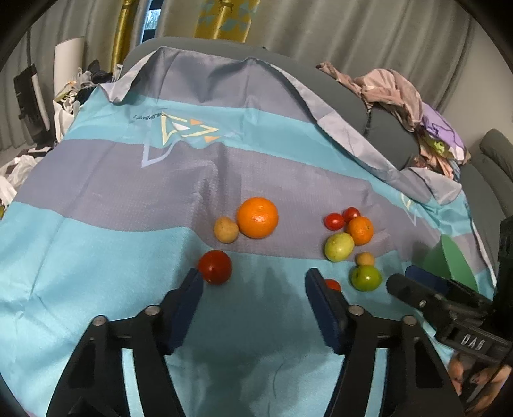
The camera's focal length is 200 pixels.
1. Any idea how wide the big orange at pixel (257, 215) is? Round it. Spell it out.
Two inches
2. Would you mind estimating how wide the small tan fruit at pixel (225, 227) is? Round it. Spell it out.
One inch
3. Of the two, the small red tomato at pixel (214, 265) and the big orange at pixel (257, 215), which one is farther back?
The big orange
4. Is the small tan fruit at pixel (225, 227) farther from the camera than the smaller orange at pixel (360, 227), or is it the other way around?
The smaller orange
